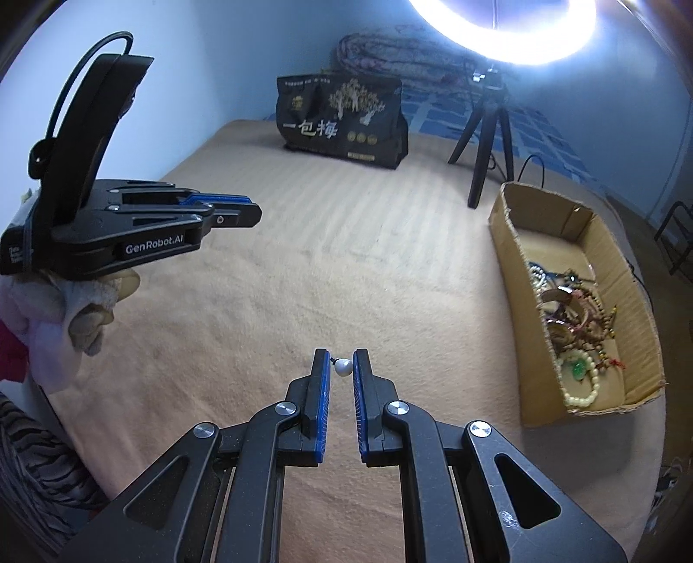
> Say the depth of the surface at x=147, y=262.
about 0.102 m
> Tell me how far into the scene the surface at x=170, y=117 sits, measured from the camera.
about 0.412 m
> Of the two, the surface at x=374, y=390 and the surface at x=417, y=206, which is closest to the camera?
the surface at x=374, y=390
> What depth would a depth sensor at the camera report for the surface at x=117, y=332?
about 0.236 m
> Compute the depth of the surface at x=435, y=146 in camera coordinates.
about 0.445 m
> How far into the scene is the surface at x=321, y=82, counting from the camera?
about 0.337 m
